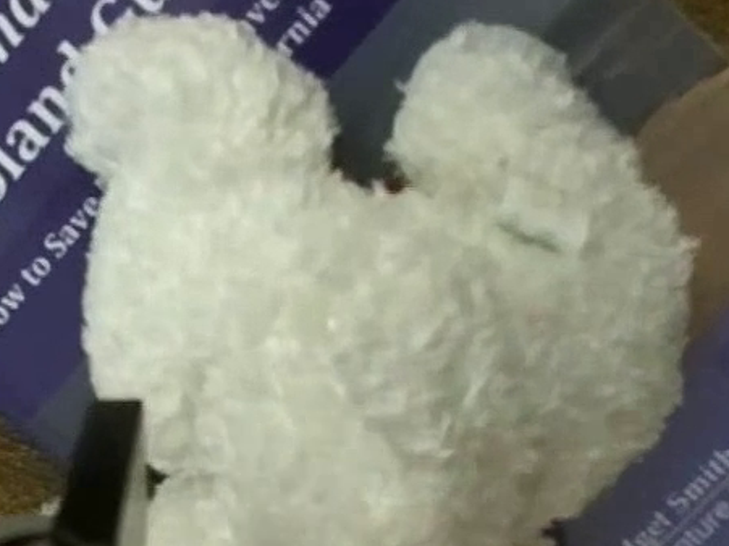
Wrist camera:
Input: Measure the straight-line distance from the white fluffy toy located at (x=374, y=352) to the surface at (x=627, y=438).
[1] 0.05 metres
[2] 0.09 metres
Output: 1
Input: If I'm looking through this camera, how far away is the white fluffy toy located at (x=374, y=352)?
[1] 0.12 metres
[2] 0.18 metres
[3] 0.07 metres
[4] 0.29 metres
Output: 2
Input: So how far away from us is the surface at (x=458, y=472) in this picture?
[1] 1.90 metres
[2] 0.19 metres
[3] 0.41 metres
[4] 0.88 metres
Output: 2
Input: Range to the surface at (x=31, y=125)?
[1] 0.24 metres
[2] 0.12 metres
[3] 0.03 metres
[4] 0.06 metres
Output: 1
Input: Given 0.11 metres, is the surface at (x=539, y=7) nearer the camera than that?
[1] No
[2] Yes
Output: 1
